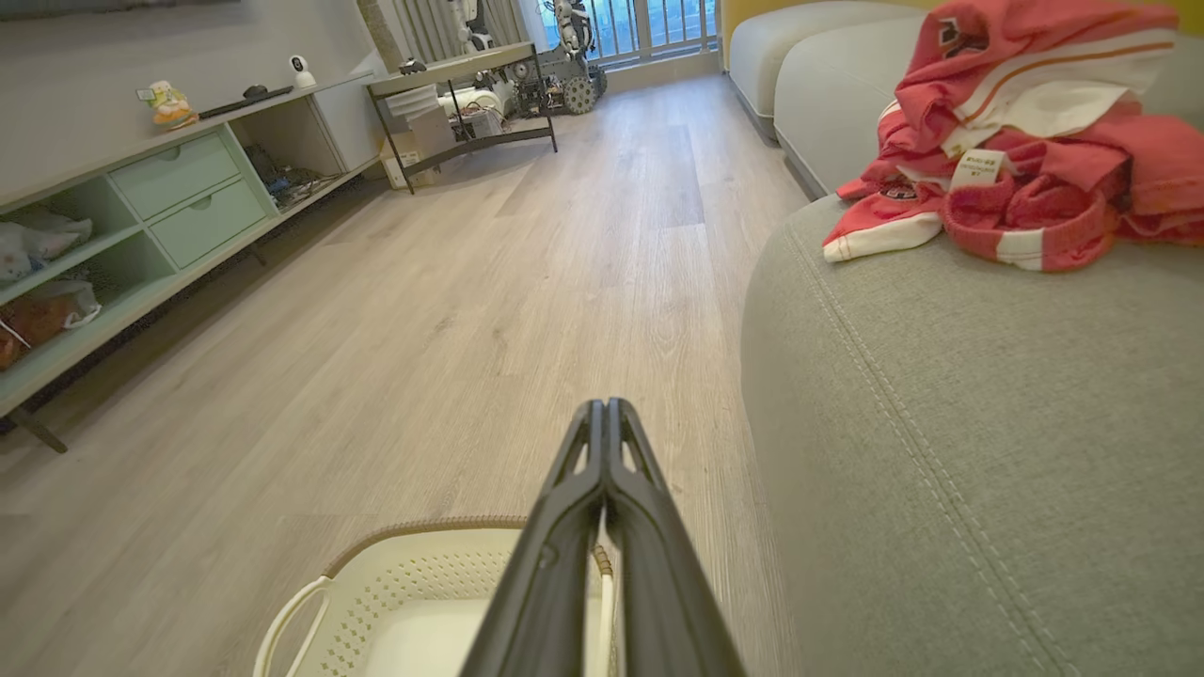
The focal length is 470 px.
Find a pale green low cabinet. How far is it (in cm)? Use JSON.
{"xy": [169, 197], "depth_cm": 131.0}
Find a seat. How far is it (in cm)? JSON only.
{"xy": [969, 450], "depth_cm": 21.7}
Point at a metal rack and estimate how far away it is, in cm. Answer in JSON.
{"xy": [477, 63], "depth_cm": 197.8}
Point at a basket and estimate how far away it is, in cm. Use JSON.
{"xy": [414, 584], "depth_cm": 51.0}
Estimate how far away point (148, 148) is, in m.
1.233
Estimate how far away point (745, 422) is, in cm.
71.6
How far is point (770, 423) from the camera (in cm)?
38.8
